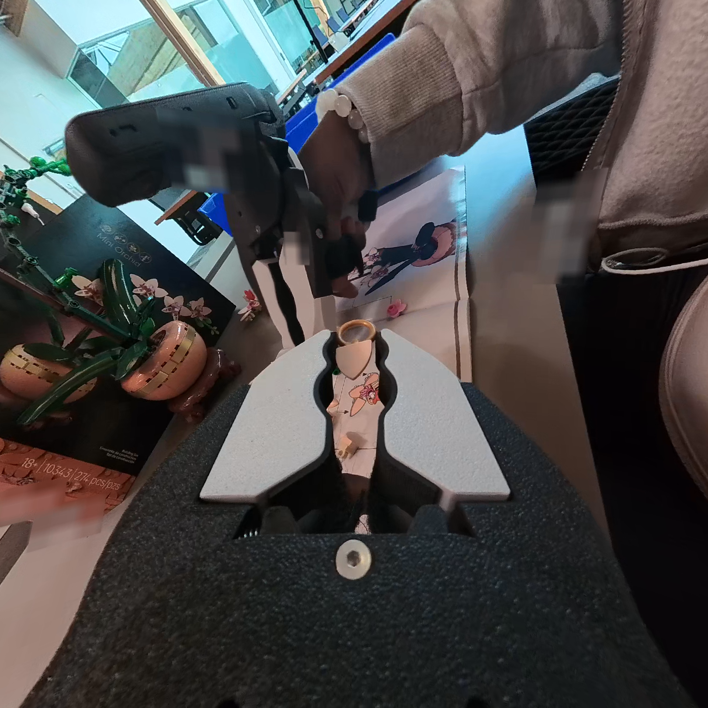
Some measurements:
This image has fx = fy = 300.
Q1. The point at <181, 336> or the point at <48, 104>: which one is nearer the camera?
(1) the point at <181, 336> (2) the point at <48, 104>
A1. 1

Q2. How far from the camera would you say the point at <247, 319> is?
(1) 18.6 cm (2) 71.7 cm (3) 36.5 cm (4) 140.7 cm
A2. 3

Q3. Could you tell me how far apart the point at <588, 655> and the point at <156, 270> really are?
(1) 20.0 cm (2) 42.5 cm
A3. 2

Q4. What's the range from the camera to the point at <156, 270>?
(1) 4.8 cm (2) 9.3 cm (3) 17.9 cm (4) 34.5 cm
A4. 4

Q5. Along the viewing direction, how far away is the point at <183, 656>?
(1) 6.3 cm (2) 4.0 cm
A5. 2

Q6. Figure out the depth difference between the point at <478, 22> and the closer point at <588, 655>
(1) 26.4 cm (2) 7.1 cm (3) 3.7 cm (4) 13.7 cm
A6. 4

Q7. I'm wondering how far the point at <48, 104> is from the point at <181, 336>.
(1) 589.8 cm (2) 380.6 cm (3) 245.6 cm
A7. 1

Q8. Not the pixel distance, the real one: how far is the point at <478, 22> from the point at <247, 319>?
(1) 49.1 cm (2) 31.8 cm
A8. 2

